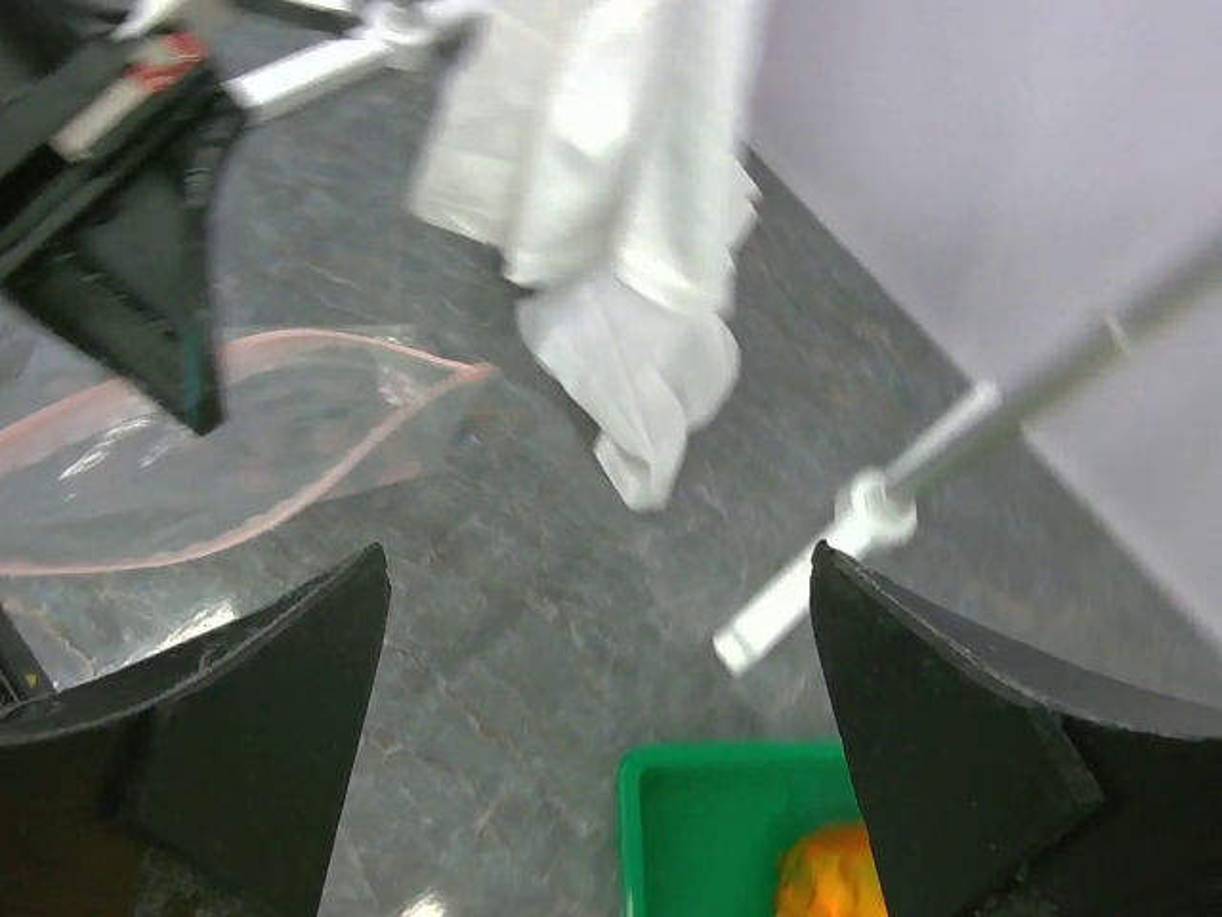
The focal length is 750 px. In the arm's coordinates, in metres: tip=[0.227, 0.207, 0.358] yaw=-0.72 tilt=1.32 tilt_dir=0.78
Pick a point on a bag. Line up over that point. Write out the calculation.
Bag: pixel (115, 461)
Where the gripper would land: (451, 731)
Offset right in the picture ≈ -0.220 m
Offset up in the picture ≈ 0.151 m
Picture right, in the arm's axes = (cos(yaw), sin(yaw)) = (cos(-0.72), sin(-0.72)) = (0.752, -0.659)
Picture up, in the arm's axes = (-sin(yaw), cos(yaw)) = (0.659, 0.752)
Move = offset right × picture right + offset up × picture up = -0.220 × (0.752, -0.659) + 0.151 × (0.659, 0.752) = (-0.066, 0.259) m
New position = tip + move = (0.227, 0.207) + (-0.066, 0.259) = (0.161, 0.466) m
Distance to move = √((-0.066)² + 0.259²) = 0.267 m
Lined up before the move (within 0.02 m)? 0.267 ≥ 0.02, so no
